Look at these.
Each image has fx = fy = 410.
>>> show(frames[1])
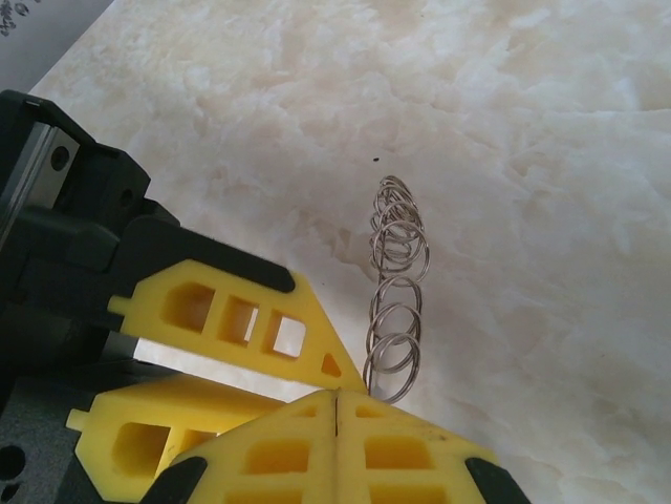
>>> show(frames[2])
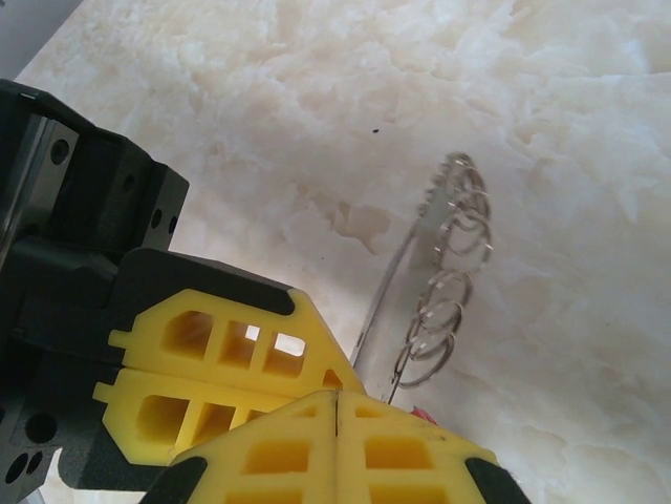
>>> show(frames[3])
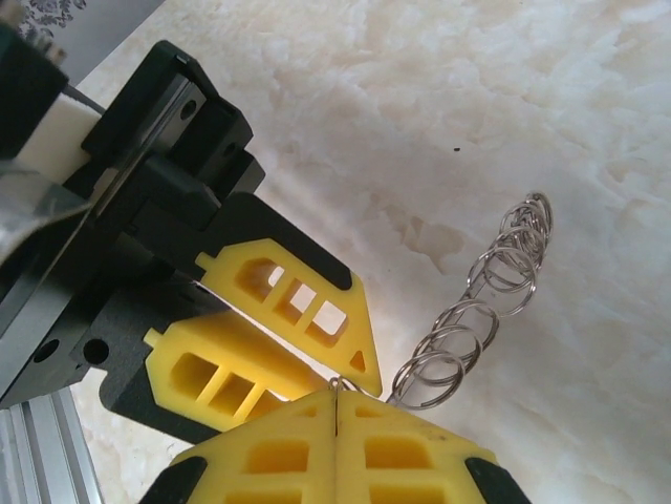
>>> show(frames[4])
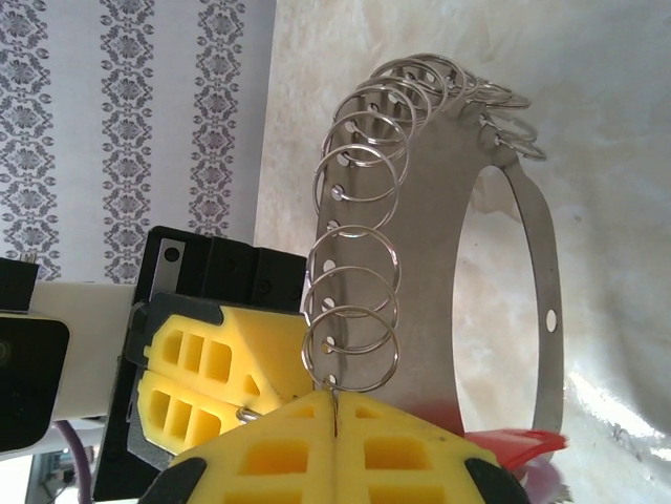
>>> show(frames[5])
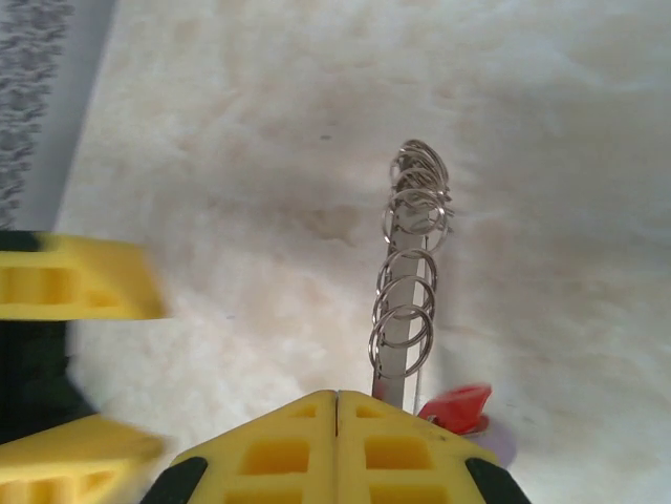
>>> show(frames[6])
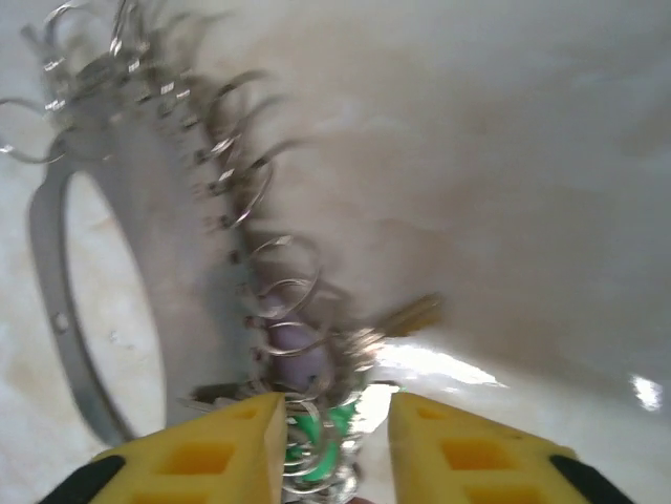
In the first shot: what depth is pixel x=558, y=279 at About 0.219m.
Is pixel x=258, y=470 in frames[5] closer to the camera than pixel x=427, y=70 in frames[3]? Yes.
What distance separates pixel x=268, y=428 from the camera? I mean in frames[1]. About 0.074m.
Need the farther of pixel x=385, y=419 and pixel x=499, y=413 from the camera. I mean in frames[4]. Pixel x=499, y=413.
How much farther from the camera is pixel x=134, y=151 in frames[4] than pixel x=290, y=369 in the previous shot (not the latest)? 0.361m.
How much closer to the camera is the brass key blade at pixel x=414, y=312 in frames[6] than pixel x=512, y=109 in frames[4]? 0.105m.
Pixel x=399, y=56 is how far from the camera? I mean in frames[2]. About 0.298m.
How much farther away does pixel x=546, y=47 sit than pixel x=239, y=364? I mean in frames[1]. About 0.180m.
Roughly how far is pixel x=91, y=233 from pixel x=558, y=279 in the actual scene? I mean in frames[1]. About 0.217m.
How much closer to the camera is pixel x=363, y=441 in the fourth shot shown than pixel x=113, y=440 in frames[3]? 0.222m.
